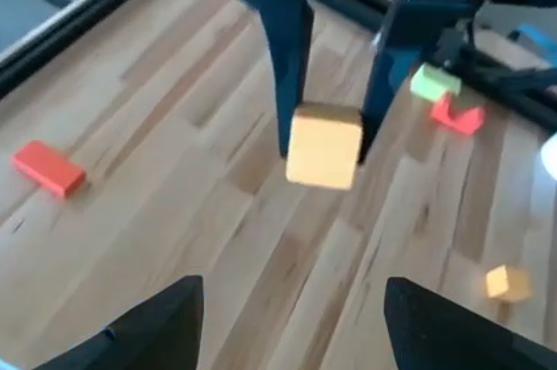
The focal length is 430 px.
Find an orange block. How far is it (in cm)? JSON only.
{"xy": [39, 160], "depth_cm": 40.5}
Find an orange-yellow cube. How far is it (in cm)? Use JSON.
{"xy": [507, 280], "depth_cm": 46.9}
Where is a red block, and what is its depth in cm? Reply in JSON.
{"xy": [468, 121], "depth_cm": 60.6}
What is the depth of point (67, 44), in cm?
49.5
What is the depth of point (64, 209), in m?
0.404
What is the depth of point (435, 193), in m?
0.541
